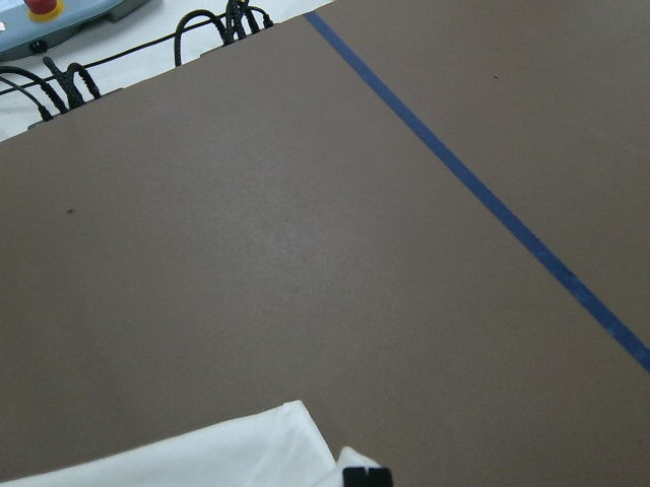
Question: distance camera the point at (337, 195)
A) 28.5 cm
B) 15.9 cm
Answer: A

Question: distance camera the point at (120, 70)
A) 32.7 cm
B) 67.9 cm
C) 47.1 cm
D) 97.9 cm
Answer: C

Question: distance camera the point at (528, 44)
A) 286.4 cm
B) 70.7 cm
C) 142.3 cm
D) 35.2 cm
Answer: D

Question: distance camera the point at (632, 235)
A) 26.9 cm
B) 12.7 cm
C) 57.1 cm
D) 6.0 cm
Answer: A

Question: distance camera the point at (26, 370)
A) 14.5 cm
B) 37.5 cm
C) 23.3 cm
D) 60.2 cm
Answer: C

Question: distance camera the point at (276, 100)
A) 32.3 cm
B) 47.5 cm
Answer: A

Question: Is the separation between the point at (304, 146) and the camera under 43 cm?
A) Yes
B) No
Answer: A

